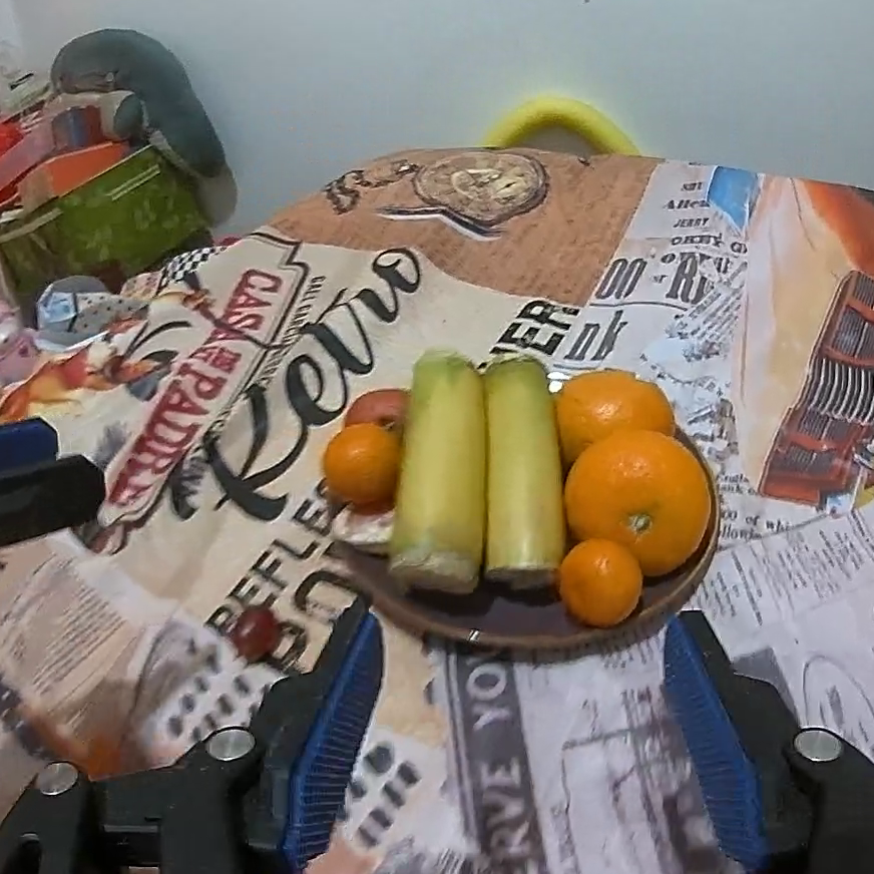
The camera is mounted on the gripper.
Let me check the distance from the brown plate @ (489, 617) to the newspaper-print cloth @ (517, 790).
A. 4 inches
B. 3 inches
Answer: B
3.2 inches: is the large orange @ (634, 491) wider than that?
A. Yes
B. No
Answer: B
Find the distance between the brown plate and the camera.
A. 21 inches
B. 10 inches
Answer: B
